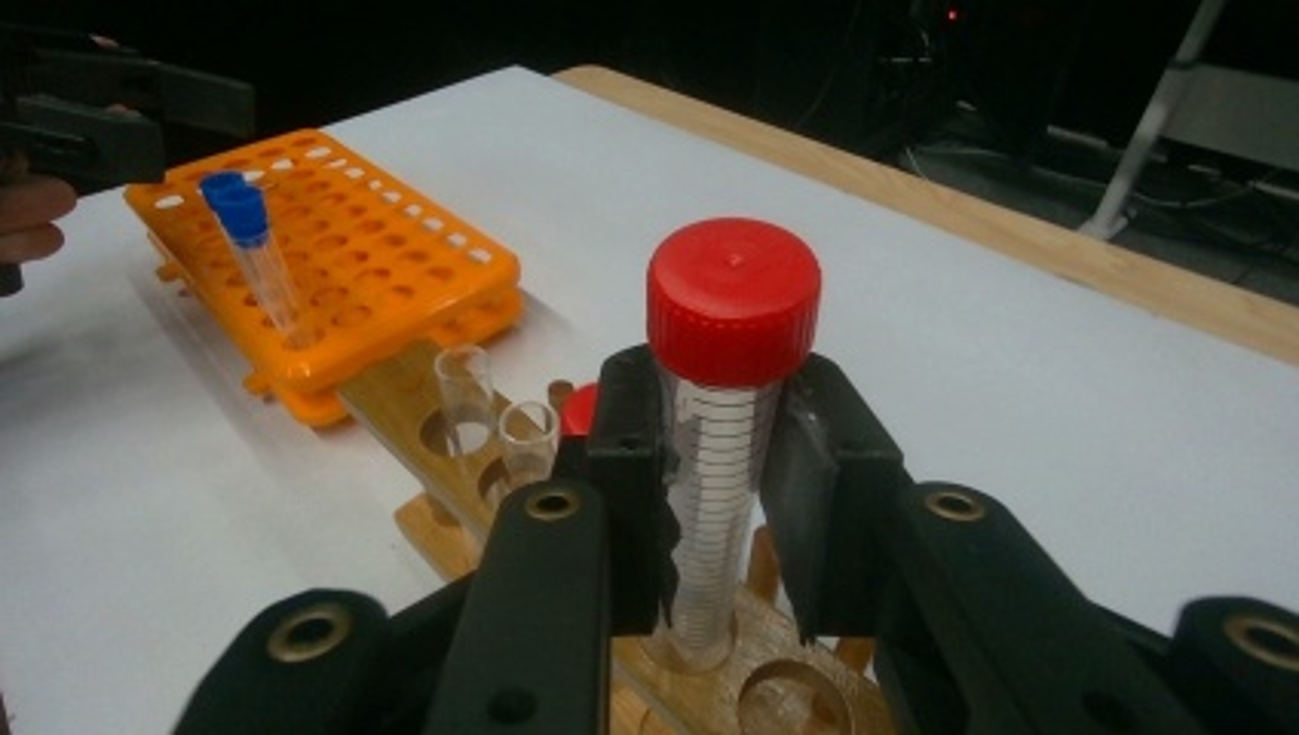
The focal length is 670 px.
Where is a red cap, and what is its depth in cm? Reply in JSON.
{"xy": [733, 289], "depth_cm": 6.5}
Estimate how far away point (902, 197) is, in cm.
50.4
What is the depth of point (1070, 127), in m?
1.916
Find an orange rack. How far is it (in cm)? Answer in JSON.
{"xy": [402, 277], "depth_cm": 32.5}
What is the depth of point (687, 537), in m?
0.093
